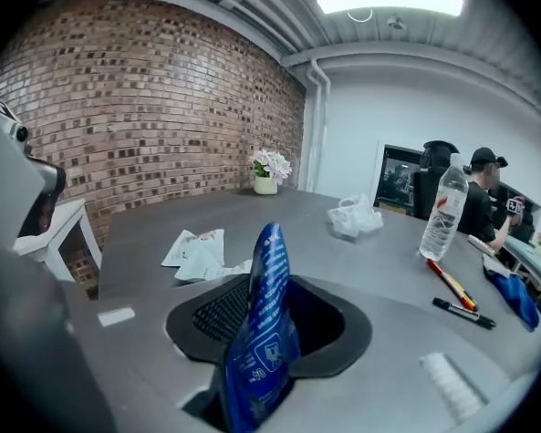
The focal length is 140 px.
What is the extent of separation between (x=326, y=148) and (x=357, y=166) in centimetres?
56.5

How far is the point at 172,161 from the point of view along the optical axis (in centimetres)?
88.0

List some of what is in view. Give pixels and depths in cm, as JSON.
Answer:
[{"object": "blue packet", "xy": [266, 283], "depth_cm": 9.1}]

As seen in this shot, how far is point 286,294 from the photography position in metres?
0.094

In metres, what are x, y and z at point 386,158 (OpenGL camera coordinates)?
(1.731, 0.855, -1.588)

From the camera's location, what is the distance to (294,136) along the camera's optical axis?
6.707ft

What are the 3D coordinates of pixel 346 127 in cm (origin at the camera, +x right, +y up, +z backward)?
(115.9, 135.5, -170.4)

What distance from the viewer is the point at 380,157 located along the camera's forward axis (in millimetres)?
1587

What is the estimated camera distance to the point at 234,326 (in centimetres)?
7.5

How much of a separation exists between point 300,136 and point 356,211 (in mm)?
2373

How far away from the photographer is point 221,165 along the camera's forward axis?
123.4 cm

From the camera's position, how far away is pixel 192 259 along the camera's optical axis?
16.4 centimetres

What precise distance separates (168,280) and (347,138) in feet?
7.979

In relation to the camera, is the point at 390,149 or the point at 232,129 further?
the point at 390,149

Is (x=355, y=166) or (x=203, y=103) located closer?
(x=203, y=103)

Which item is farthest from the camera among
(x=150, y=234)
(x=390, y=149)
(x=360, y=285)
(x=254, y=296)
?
(x=390, y=149)

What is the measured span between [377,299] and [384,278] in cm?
5.1

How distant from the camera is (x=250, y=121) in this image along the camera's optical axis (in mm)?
1318
